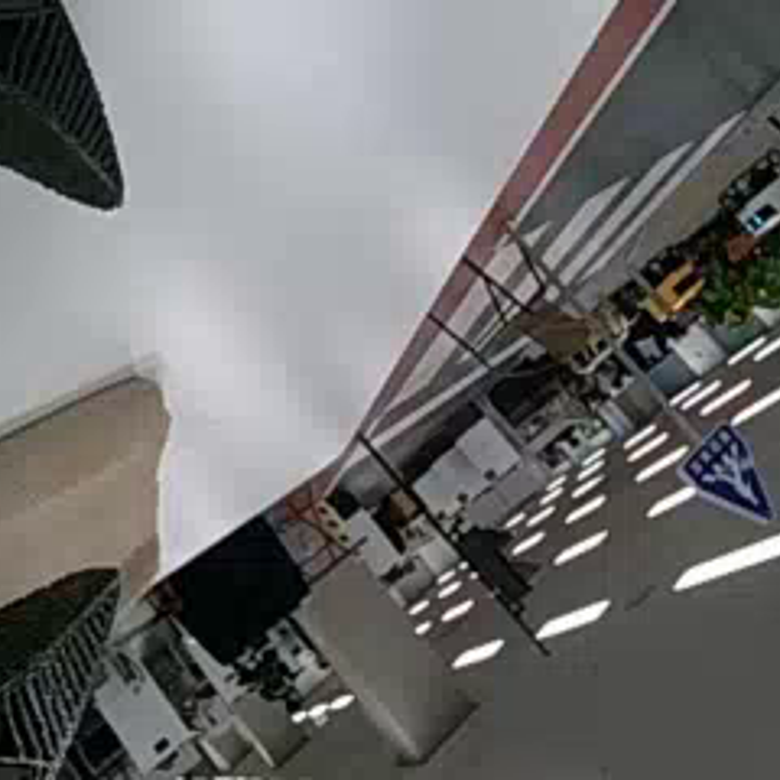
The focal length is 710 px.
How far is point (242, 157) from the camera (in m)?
0.328
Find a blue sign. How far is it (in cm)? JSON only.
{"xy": [716, 469], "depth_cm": 344.1}
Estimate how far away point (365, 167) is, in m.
0.416
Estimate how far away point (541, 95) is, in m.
0.507
